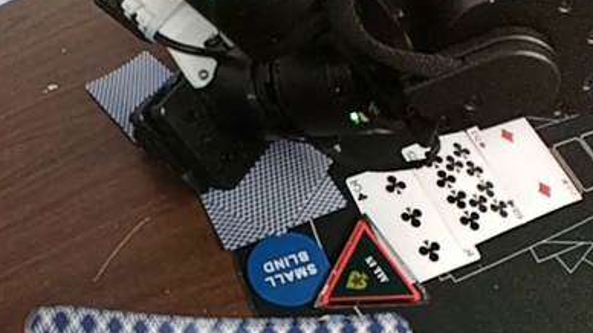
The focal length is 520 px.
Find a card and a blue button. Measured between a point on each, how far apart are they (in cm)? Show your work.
Card: pixel (395, 202), depth ≈ 32.9 cm
Blue button: pixel (286, 265), depth ≈ 31.0 cm
Offset across the image ≈ 8.4 cm
Depth offset = 32.9 - 31.0 = 1.9 cm
Distance = √(offset across the image² + depth offset²) = √(8.4² + 1.9²) = 8.6 cm
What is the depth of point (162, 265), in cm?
31.9
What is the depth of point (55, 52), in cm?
42.5
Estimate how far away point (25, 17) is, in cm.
45.8
